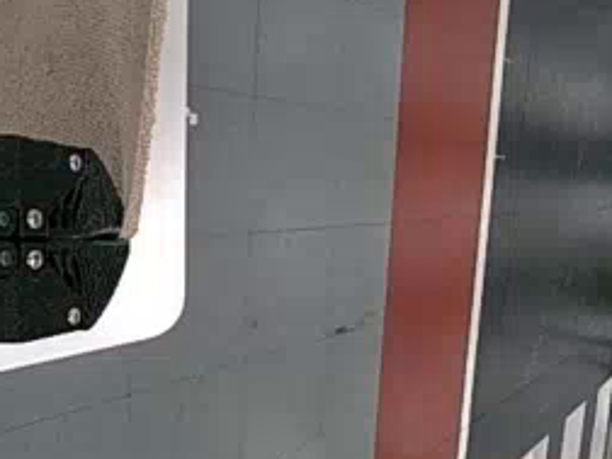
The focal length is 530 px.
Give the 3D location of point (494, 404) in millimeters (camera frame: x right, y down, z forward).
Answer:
(1183, 1101, 3295)

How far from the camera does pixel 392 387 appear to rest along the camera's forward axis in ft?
7.854

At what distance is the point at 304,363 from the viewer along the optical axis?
76.54 inches

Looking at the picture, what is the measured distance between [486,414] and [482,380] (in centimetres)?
26.7

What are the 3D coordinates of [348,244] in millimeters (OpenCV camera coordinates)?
(164, 57, 2045)

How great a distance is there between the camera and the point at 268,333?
1.789 meters

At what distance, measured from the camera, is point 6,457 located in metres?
1.218

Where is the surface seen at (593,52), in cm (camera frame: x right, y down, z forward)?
(210.9, -130.0, 386.0)

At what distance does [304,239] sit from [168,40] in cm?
137.2

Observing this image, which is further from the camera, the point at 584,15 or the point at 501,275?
the point at 584,15

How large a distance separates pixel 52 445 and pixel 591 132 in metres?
4.160

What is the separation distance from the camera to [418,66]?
2252 millimetres

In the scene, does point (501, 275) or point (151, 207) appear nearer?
point (151, 207)

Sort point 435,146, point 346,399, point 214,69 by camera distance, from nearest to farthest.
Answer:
point 214,69
point 346,399
point 435,146

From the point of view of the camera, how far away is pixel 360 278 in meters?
2.132

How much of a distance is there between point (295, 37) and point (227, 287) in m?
0.838

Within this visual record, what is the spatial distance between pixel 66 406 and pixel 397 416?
5.257 feet

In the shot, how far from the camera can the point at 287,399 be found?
190.2 centimetres

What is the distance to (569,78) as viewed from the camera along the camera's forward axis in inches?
140.64

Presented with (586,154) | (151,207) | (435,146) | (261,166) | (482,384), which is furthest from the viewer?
(586,154)

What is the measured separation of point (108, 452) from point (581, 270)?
401.6 centimetres

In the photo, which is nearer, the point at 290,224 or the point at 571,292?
the point at 290,224

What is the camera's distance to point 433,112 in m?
2.382
